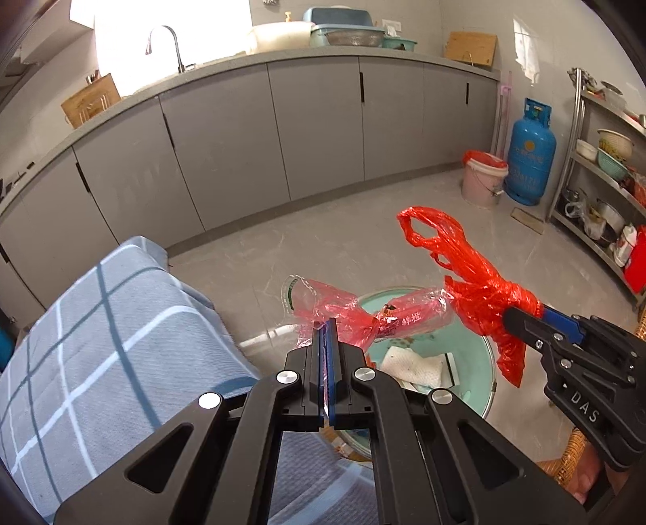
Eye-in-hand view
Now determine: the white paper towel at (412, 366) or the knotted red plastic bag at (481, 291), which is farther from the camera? The white paper towel
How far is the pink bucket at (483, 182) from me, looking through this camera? About 104 cm
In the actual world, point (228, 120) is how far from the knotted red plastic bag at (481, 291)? About 98 cm
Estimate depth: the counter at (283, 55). About 69 cm
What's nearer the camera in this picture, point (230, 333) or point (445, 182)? Point (230, 333)
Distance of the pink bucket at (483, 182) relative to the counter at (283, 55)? About 111 cm
